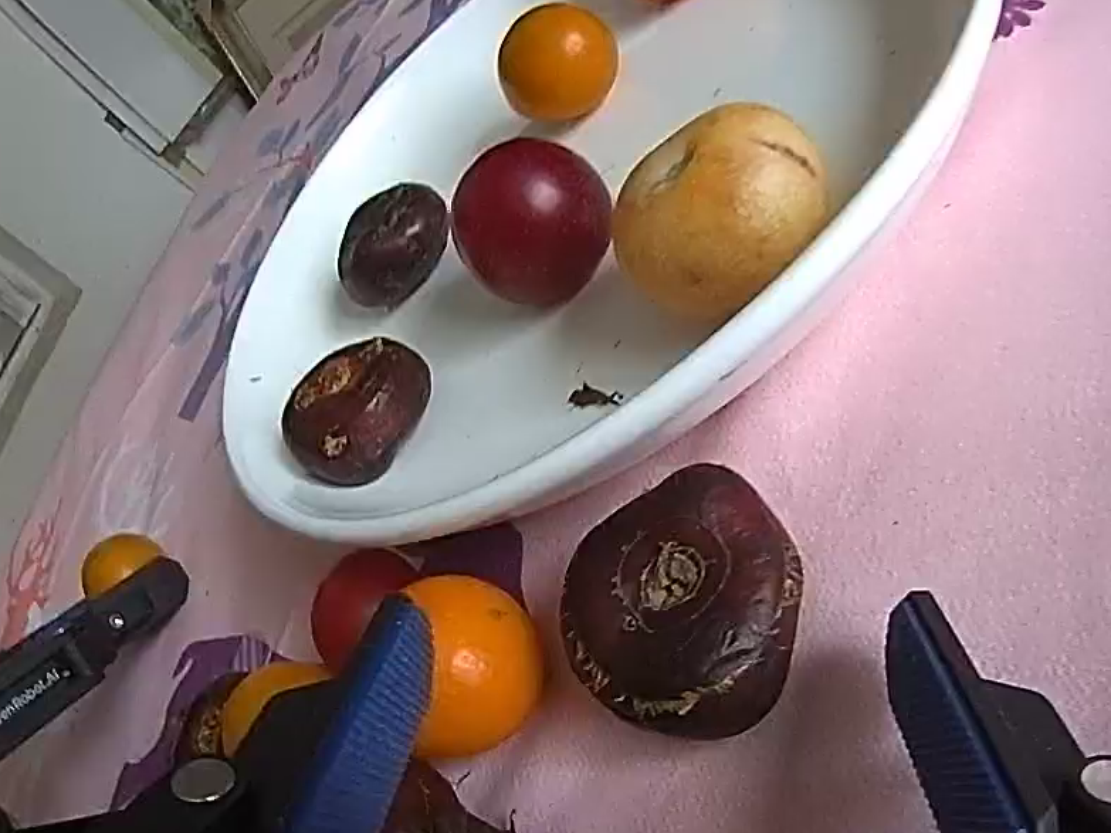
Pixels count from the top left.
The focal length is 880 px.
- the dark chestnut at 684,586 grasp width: 3.9 cm
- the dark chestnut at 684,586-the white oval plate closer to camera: The dark chestnut
